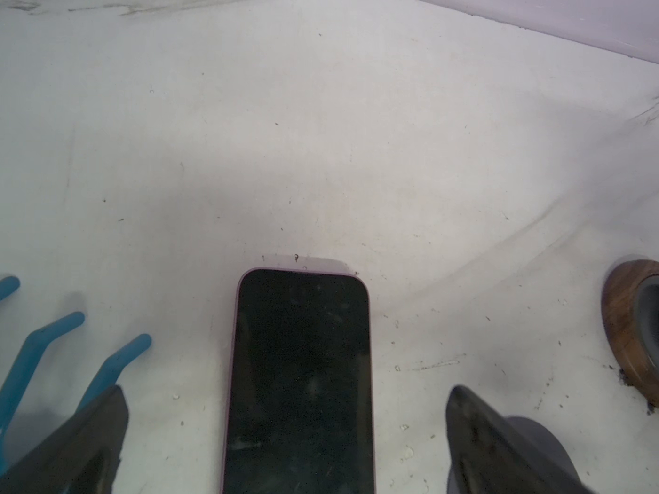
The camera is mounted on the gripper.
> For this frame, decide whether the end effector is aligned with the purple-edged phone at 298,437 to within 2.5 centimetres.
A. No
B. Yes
A
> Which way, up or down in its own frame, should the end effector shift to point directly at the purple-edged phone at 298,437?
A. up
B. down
B
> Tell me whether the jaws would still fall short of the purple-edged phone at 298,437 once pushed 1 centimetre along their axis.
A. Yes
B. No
A
